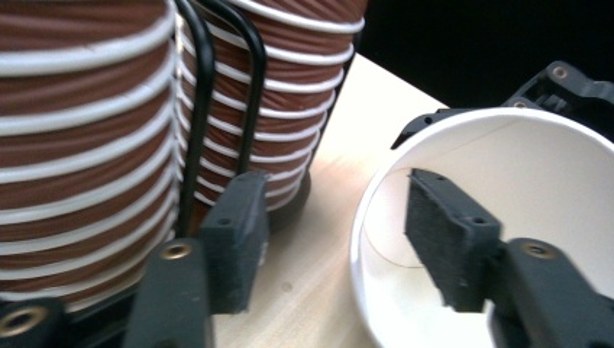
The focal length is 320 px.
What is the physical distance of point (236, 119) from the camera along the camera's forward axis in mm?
151

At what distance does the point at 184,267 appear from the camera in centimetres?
6.4

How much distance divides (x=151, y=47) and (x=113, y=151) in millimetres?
30

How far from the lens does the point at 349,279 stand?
0.200 meters

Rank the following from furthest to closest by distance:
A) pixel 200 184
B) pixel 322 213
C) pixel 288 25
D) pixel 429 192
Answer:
pixel 322 213 > pixel 200 184 > pixel 288 25 > pixel 429 192

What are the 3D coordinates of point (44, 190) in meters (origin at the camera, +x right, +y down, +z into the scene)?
(-0.068, 0.004, 0.080)

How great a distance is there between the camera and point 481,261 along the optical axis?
0.233 feet

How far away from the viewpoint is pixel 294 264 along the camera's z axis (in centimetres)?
19.7

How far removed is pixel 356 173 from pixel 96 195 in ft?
0.725

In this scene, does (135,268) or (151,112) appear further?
(135,268)

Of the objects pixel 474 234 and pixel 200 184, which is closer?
pixel 474 234

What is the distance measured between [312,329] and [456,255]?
0.121 meters

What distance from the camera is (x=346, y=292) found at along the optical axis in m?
0.193

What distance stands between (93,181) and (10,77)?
34 mm

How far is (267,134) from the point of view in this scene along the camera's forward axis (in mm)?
157

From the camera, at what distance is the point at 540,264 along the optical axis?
2.40 inches

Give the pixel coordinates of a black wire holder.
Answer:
(200, 103)

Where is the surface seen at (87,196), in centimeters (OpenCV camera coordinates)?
(-6.2, 0.6, 8.9)
